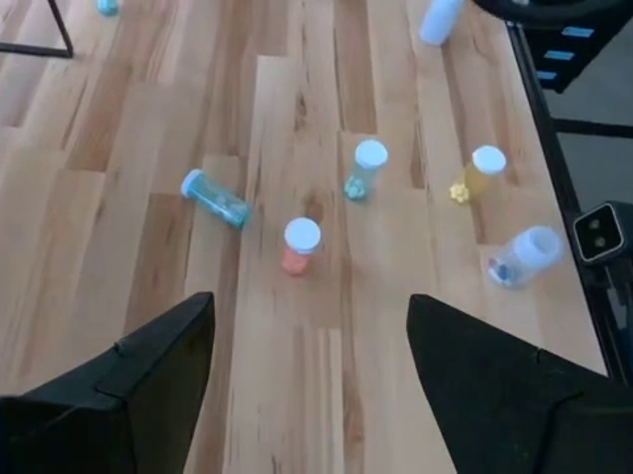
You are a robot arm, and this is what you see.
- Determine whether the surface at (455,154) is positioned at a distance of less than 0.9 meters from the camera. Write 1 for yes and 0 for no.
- 1
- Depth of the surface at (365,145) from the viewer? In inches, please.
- 14.7 inches.
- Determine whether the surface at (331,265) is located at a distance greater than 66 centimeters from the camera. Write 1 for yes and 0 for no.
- 0
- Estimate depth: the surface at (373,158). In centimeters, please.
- 36.7 centimeters.
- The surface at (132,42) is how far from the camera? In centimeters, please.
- 46.5 centimeters.
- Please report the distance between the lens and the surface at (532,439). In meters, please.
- 0.066 meters.
